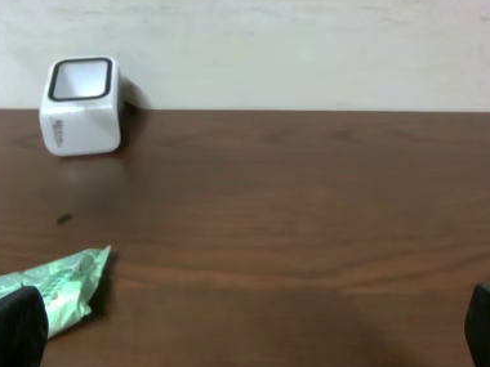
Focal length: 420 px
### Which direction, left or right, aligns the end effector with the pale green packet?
Left.

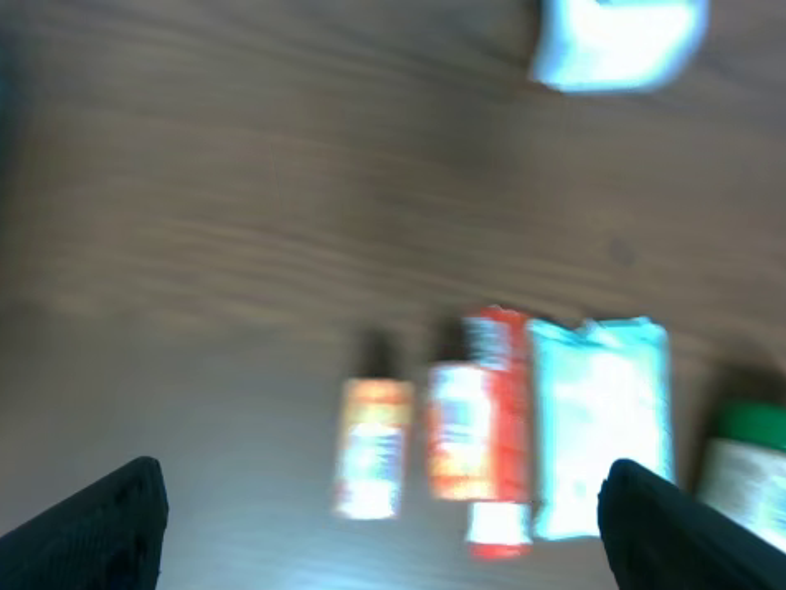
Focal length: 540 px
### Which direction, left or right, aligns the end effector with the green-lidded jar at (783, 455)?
Right.

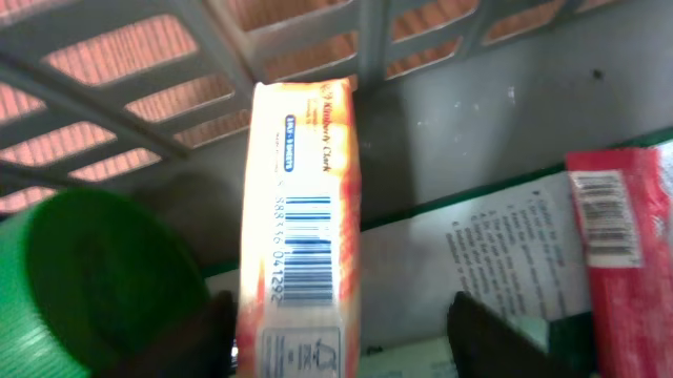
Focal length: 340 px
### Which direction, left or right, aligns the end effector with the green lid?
Left.

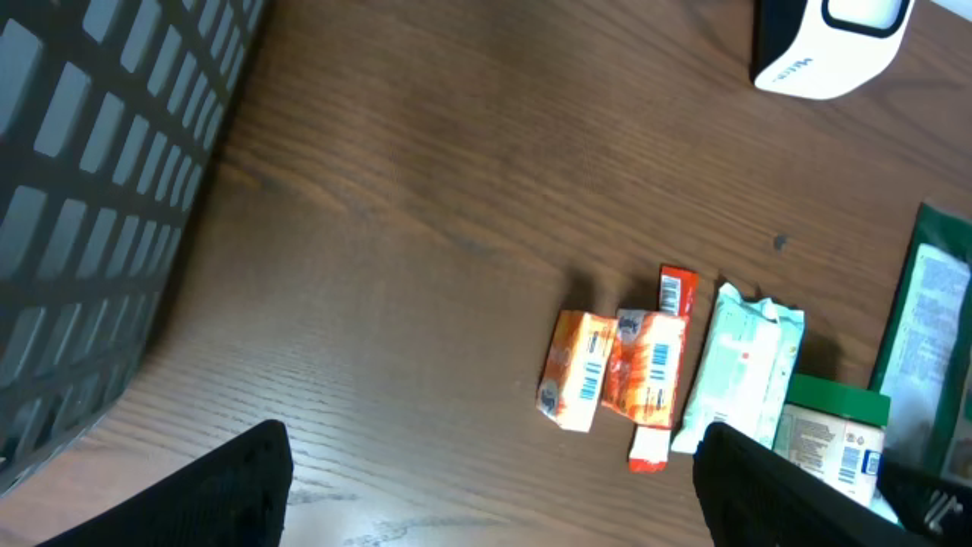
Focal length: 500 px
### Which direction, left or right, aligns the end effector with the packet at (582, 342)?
Right.

